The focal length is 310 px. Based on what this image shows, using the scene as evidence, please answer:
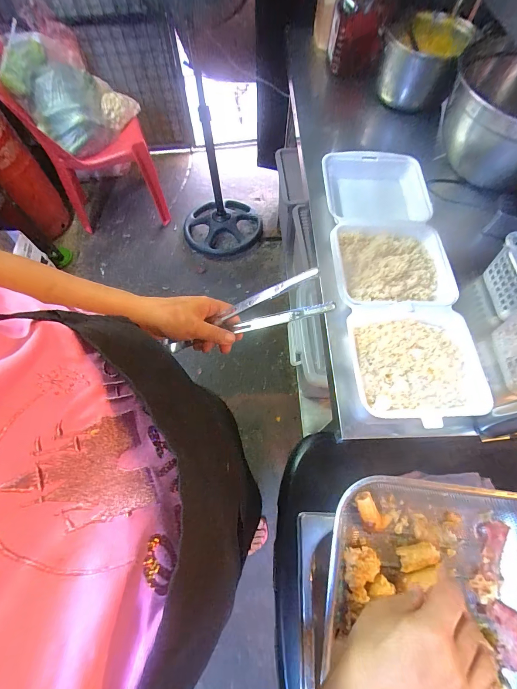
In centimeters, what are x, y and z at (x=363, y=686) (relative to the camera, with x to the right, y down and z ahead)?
(7.7, 25.1, 23.2)

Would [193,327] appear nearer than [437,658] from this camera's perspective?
No

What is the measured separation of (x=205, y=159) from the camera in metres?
1.631

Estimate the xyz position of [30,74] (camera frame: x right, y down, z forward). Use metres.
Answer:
(-0.895, -1.060, 1.200)

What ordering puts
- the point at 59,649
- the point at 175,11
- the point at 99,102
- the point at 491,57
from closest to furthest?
the point at 59,649
the point at 491,57
the point at 175,11
the point at 99,102

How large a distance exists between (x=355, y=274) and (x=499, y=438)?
0.315 meters

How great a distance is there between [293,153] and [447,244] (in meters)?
0.726

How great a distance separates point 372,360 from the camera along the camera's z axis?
0.459m

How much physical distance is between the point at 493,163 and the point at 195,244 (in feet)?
4.005

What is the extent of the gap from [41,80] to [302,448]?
1671 millimetres

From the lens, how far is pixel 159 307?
1.232 ft

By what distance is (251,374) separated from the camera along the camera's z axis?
4.188 ft

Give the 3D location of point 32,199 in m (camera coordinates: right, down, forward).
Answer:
(-1.072, -0.689, 1.460)

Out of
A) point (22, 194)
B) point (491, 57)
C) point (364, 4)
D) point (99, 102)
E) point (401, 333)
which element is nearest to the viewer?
point (401, 333)

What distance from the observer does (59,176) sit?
4.706ft

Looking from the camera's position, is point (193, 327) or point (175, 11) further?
point (175, 11)

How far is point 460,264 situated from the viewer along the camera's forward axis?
61.2 centimetres

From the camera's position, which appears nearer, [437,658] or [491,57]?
[437,658]

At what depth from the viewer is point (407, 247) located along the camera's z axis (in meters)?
0.532

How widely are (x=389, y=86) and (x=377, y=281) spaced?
542mm

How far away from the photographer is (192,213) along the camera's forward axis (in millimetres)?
1497

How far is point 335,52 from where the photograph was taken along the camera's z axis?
0.789 m

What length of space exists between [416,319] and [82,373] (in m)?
0.460
